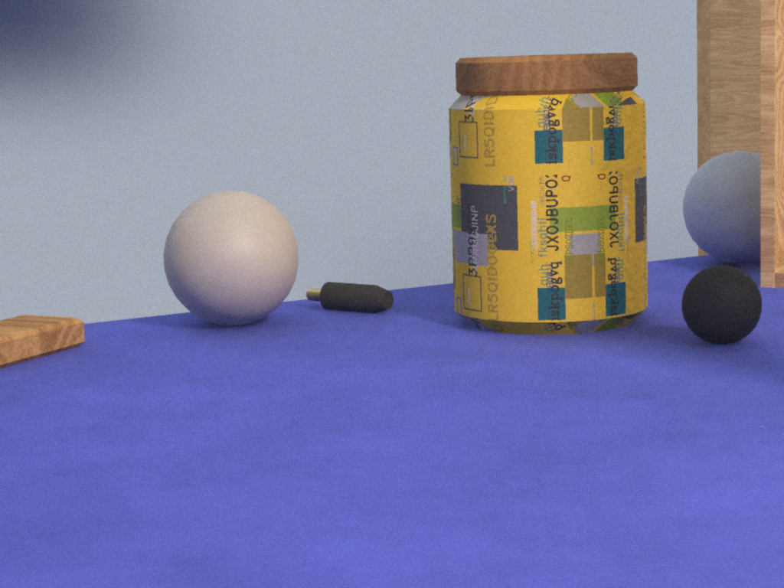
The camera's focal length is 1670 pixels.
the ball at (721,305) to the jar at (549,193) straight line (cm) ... 8.1
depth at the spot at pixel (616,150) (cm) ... 65.0
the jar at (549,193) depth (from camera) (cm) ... 64.4
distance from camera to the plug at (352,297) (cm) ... 72.4
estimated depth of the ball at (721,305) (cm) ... 61.0
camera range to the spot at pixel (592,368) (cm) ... 58.8
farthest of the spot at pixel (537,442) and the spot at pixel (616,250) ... spot at pixel (616,250)
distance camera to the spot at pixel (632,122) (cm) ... 65.6
